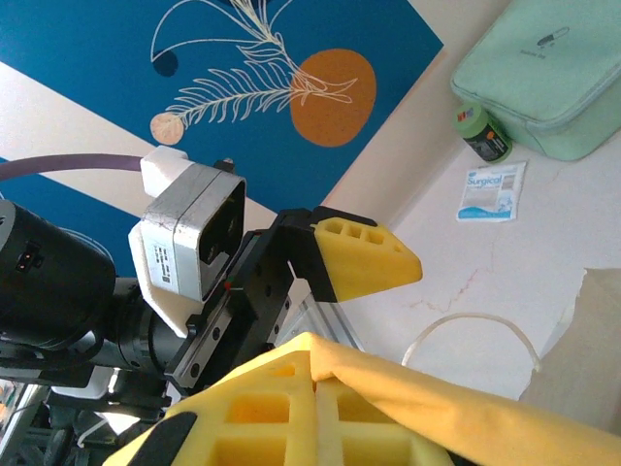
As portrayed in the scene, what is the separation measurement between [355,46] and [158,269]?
0.575 meters

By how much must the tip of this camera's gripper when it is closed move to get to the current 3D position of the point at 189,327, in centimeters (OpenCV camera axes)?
(-5.7, 1.0, 8.3)

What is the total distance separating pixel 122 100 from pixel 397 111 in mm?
453

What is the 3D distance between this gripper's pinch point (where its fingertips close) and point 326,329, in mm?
698

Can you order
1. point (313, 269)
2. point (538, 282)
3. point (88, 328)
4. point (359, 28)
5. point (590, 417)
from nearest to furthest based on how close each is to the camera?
1. point (88, 328)
2. point (313, 269)
3. point (590, 417)
4. point (538, 282)
5. point (359, 28)

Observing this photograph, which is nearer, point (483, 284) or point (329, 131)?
point (483, 284)

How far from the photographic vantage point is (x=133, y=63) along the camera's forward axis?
526 millimetres

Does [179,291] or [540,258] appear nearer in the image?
[179,291]

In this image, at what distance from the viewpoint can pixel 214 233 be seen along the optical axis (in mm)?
149

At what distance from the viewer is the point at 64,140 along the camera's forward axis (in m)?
0.549

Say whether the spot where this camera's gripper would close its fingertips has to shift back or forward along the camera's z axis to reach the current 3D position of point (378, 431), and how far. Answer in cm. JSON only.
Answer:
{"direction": "back", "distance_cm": 3.5}

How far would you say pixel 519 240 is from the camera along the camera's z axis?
1.806ft

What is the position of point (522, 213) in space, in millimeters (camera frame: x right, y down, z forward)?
(318, -30, 563)

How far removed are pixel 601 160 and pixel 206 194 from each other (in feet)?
1.885

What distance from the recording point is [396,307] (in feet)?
2.186

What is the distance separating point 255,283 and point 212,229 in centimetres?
6.2

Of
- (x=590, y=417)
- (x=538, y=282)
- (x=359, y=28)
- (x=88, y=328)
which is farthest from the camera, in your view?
(x=359, y=28)

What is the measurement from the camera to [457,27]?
646 mm

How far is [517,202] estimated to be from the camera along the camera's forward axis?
574 mm

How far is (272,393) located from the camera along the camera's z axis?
71mm

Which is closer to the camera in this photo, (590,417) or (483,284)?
(590,417)

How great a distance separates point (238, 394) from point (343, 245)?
15.0cm

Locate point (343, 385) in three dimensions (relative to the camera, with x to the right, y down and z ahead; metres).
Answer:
(0.007, 0.029, 0.073)

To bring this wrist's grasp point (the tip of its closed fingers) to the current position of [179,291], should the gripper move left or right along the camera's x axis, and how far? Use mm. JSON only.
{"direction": "left", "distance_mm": 52}

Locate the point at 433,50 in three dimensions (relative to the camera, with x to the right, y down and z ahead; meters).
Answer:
(0.215, -0.314, 0.654)

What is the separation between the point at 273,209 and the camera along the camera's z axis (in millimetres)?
708

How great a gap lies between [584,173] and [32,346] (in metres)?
0.634
